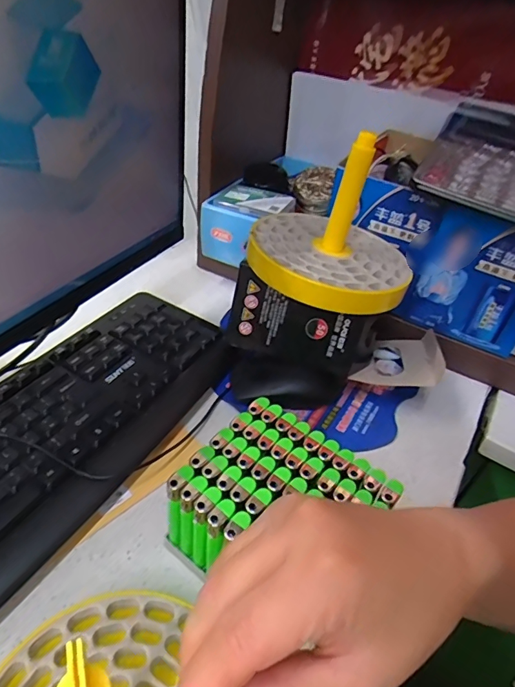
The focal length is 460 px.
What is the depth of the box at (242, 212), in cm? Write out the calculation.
Opposite edges: (266, 190), (203, 256)
Physical size ≈ 12.3 cm
Size in pixels = sqrt((266 - 203)^2 + (256 - 190)^2) = 91 px
Depth = focal length * physical size / size in pixels = 460 * 12.3 / 91 = 62.2 cm
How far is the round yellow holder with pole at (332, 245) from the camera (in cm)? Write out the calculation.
Opposite edges: (361, 131), (361, 315)
Physical size ≈ 17.4 cm
Size in pixels = 315 - 131 = 184 px
Depth = focal length * physical size / size in pixels = 460 * 17.4 / 184 = 43.5 cm
